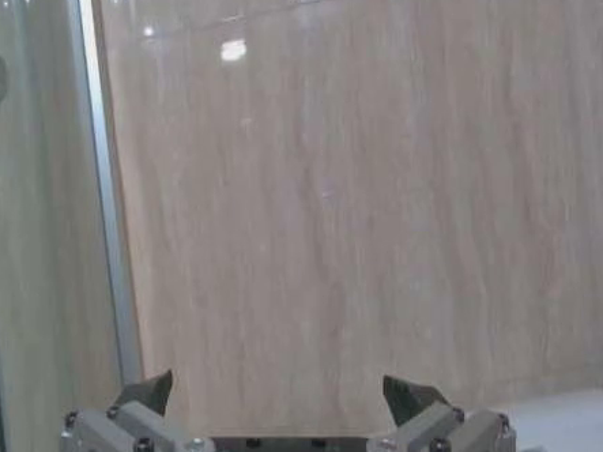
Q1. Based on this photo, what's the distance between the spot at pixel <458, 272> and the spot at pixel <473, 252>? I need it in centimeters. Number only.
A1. 4.0

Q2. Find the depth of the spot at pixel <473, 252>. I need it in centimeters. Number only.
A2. 85.7

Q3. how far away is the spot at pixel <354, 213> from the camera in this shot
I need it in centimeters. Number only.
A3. 84.1

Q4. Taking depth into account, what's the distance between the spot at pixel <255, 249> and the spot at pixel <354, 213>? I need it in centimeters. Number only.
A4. 19.2

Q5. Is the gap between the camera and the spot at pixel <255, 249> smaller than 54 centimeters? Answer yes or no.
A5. No.

